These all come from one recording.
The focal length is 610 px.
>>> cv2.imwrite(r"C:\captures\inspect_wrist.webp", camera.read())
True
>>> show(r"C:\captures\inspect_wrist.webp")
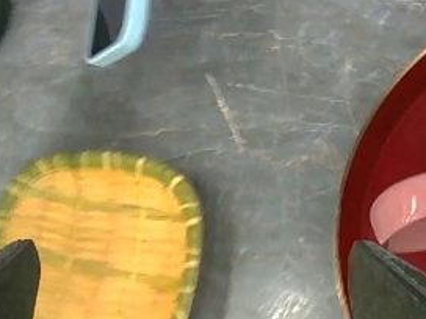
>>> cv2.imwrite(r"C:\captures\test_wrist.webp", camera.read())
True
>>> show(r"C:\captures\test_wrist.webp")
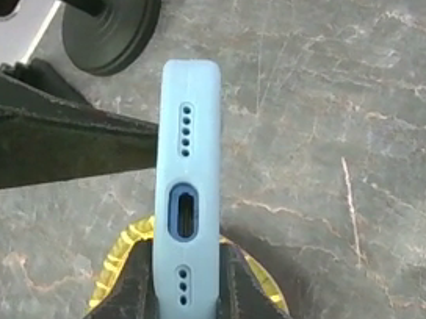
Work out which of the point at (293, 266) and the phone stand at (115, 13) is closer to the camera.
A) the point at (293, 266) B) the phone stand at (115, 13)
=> A
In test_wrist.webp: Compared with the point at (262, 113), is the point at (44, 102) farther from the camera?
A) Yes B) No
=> B
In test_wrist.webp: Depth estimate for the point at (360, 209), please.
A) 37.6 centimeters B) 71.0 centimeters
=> A
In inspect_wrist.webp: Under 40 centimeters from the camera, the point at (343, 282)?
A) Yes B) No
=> A
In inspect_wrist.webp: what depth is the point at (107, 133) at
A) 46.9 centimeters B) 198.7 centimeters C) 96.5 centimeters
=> A
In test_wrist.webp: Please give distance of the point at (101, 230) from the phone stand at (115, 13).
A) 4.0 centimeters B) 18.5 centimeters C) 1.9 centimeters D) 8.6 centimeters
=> B
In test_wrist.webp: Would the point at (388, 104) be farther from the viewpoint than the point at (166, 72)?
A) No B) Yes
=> B
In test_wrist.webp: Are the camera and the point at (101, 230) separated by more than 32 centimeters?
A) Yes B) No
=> A
